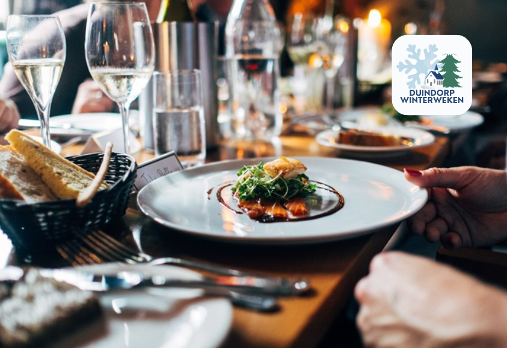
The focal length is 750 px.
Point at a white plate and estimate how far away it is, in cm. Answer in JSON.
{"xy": [219, 222], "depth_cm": 77.9}
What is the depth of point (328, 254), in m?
0.728
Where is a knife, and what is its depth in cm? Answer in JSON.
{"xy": [172, 282], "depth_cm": 62.0}
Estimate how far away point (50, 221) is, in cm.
69.5
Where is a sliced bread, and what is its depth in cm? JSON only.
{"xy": [52, 167], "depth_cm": 77.4}
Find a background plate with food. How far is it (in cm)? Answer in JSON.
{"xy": [376, 140], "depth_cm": 115.7}
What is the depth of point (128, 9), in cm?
91.2
